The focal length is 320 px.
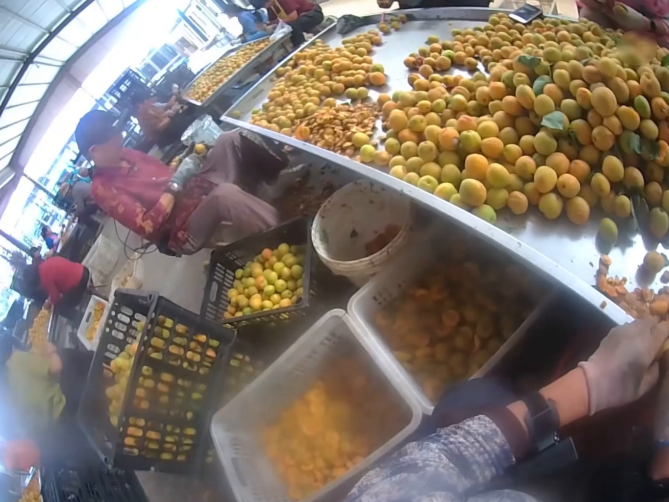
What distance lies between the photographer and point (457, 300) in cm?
75.4

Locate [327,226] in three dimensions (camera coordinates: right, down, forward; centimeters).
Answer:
(-2.0, -7.2, 92.0)

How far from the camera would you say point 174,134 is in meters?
2.378

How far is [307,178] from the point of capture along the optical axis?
1.547 metres

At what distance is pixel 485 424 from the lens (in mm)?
265

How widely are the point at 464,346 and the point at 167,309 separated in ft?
2.374

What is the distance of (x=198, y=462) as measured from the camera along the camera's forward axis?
691mm

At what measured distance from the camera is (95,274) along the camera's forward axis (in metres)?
2.481

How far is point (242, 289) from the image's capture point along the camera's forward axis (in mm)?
1136

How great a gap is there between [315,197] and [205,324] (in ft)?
2.794

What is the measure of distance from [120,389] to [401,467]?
0.883m

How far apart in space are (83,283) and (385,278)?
2.489 meters

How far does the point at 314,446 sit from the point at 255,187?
56.29 inches

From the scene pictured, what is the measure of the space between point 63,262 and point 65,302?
43.4 cm

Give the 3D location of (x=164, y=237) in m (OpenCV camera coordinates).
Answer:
(-0.671, -0.060, 1.113)

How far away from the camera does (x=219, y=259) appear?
116.9 cm

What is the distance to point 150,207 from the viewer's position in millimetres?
1046

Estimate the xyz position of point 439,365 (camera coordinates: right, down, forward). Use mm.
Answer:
(251, 264, 675)
